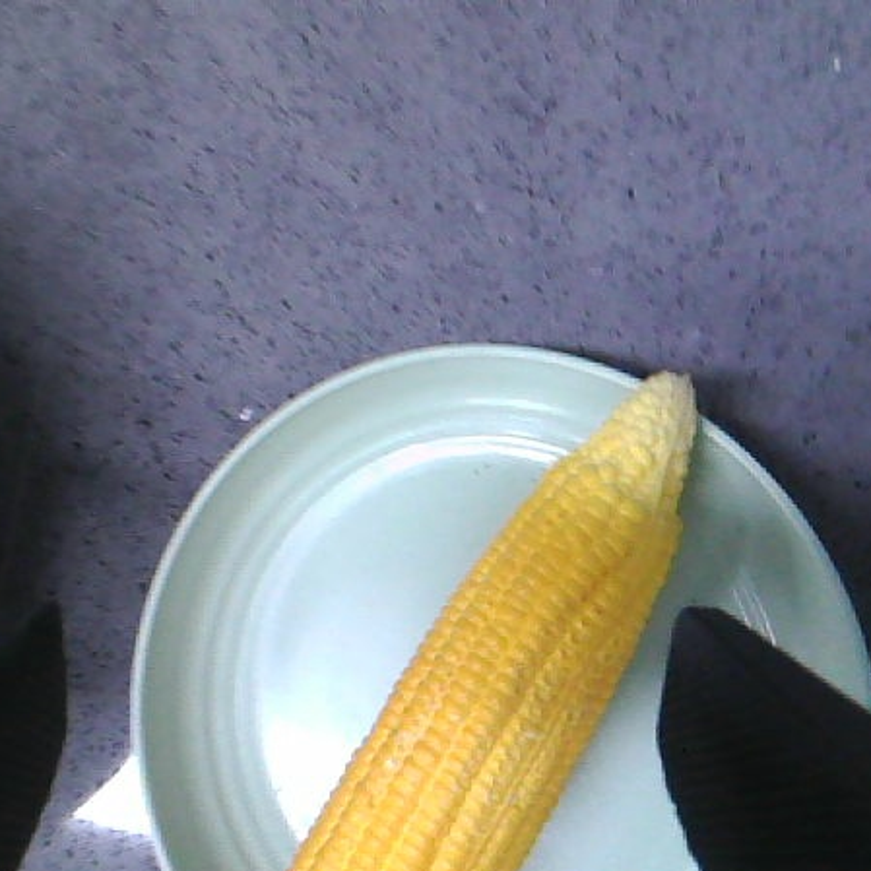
Tell me how much farther the gripper must advance to line up with the pale green plate @ (315, 561). -> 15.9 centimetres
In this wrist-cam shot, is the pale green plate @ (315, 561) on the left or the right side of the fingers? -> Left
Tell me if the corn is further right than the fingers. True or false? -> True
Is the corn still farther away than 2.8 centimetres along the line the tool tip is pointing? True or false? -> True
